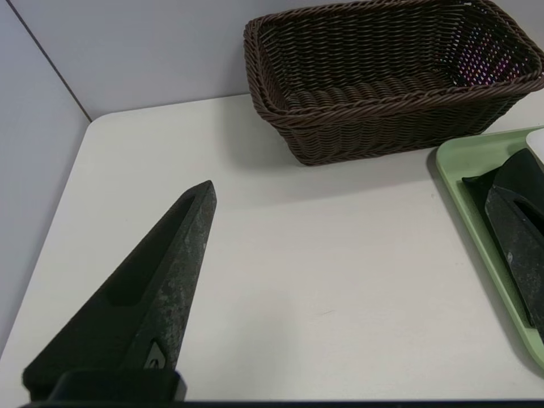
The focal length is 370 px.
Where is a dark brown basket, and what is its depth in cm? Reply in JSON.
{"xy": [390, 85], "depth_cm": 49.5}
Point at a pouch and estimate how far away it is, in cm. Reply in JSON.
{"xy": [531, 175], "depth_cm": 34.6}
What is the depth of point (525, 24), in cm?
50.6
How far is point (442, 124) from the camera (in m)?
0.39
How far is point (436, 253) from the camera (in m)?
0.34
